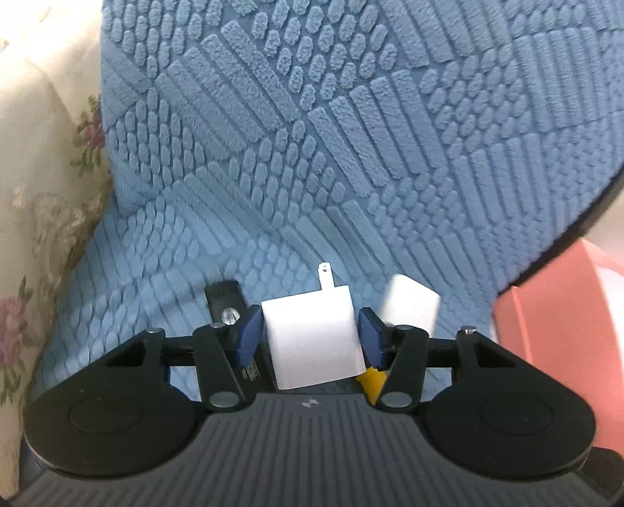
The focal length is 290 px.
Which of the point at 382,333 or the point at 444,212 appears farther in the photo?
the point at 444,212

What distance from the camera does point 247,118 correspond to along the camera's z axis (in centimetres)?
16.8

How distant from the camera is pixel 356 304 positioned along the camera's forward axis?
25.2 cm

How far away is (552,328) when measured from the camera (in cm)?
20.1

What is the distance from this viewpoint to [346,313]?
0.141 meters

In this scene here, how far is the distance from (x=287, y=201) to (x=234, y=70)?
0.103 metres

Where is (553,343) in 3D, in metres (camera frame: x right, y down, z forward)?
(0.226, 0.092, 0.193)

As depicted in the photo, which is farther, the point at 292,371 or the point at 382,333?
the point at 292,371

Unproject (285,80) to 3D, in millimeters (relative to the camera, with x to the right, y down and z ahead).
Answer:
(-17, -96, 150)

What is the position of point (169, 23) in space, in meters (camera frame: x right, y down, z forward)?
(-0.087, -0.133, 0.120)

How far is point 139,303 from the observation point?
0.628 feet

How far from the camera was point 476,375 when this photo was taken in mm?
63

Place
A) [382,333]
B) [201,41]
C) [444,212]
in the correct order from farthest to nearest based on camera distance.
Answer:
1. [444,212]
2. [201,41]
3. [382,333]

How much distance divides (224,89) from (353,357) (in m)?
0.169

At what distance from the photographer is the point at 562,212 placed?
0.190 meters

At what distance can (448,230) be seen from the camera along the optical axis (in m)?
0.222

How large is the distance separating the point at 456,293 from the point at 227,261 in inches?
8.77

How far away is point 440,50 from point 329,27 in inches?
2.50

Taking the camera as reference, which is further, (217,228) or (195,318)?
(217,228)

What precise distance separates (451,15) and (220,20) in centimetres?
12.9

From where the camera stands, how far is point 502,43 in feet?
0.371

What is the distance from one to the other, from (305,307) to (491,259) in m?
0.199

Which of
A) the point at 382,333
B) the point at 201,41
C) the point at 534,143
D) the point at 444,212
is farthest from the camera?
the point at 444,212
